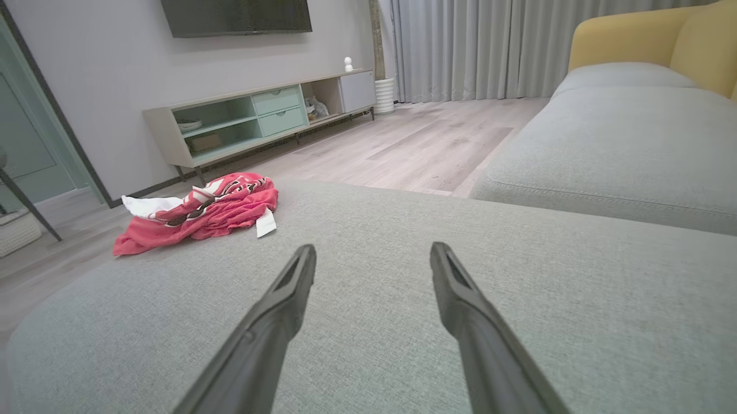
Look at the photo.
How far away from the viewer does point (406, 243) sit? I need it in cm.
29.9
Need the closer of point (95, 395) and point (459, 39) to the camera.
point (95, 395)
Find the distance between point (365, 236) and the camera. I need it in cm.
32.4
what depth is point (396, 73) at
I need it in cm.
372.5
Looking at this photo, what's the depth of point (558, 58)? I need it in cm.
274.3
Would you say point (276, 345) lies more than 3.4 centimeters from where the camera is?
Yes
